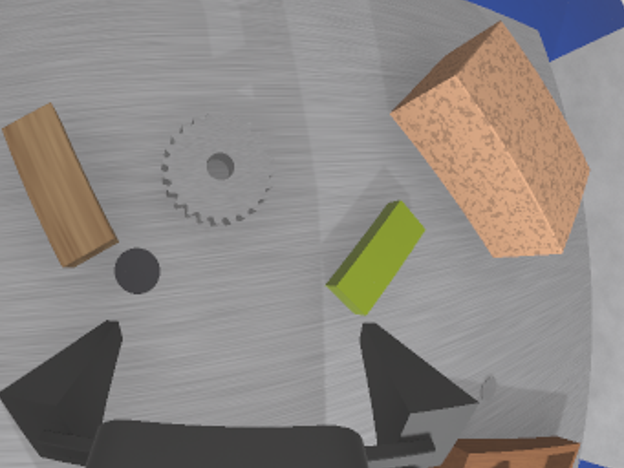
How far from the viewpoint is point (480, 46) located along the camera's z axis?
0.200 meters

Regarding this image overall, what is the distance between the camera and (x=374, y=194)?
0.231m

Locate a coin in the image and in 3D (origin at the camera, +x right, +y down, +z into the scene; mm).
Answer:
[136,271], at (-83, 18, 170)

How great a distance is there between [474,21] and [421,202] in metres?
0.200

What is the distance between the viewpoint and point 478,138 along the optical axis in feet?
0.674

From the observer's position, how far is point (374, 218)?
230 millimetres

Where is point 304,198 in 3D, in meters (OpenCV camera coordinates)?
(-0.004, -0.020, 0.212)

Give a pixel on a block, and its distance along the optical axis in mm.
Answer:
[376, 258], 212 mm

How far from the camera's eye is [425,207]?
0.248 metres

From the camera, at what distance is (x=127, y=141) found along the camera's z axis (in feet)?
0.571

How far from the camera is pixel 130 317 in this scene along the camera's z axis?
16.9 cm

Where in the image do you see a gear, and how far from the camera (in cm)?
(227, 150), 18.3 cm

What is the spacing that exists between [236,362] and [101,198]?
0.353ft

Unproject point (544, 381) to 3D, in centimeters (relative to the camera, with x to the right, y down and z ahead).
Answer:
(22.0, 13.6, 30.1)

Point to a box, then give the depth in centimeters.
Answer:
(498, 145), 19.9 centimeters

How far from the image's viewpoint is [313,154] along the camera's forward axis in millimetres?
217
